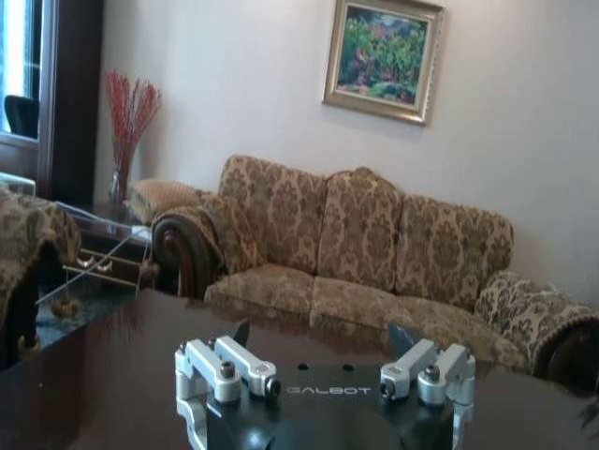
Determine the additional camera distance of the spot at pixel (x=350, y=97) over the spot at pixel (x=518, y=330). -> 0.74 m
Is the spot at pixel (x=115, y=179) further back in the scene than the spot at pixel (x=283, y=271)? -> yes
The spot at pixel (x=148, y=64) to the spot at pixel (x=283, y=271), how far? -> 1.67 m
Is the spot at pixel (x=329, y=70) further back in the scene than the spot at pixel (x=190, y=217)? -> yes
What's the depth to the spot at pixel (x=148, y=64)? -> 2.36 m
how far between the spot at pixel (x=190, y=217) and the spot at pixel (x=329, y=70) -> 1.33 m
